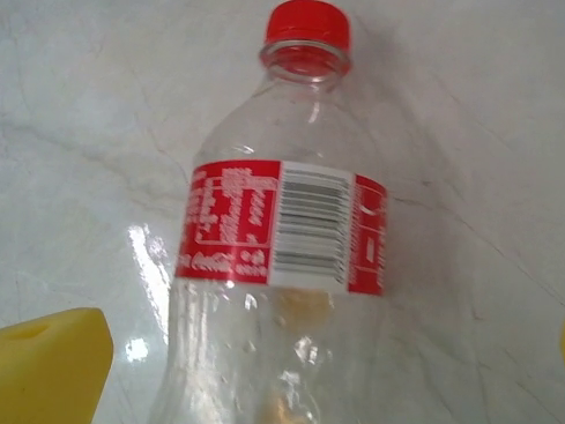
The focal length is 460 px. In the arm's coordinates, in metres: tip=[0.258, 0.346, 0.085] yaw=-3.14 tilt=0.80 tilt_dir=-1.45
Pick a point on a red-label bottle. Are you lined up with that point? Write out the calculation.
Red-label bottle: pixel (281, 227)
Where the gripper would land if lowered straight down: (351, 326)
Error right in the image ≈ -0.014 m
Error up in the image ≈ 0.024 m
Image right, in the arm's axes = (cos(yaw), sin(yaw)) = (cos(-3.14), sin(-3.14)) = (-1.000, -0.002)
Image up, in the arm's axes = (-sin(yaw), cos(yaw)) = (0.002, -1.000)
Move = error right × image right + error up × image up = -0.014 × (-1.000, -0.002) + 0.024 × (0.002, -1.000) = (0.014, -0.024) m
New position = tip + move = (0.258, 0.346) + (0.014, -0.024) = (0.272, 0.322) m
Distance to move = √(0.014² + (-0.024)²) = 0.028 m
Lined up (within 0.02 m)? 0.028 ≥ 0.02, so no
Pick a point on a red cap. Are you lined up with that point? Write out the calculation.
Red cap: pixel (306, 21)
Where the gripper would land if lowered straight down: (351, 326)
Error right in the image ≈ -0.011 m
Error up in the image ≈ 0.094 m
Image right, in the arm's axes = (cos(yaw), sin(yaw)) = (cos(-3.14), sin(-3.14)) = (-1.000, -0.002)
Image up, in the arm's axes = (-sin(yaw), cos(yaw)) = (0.002, -1.000)
Move = error right × image right + error up × image up = -0.011 × (-1.000, -0.002) + 0.094 × (0.002, -1.000) = (0.011, -0.094) m
New position = tip + move = (0.258, 0.346) + (0.011, -0.094) = (0.269, 0.252) m
Distance to move = √(0.011² + (-0.094)²) = 0.095 m
Lined up (within 0.02 m)? 0.095 ≥ 0.02, so no
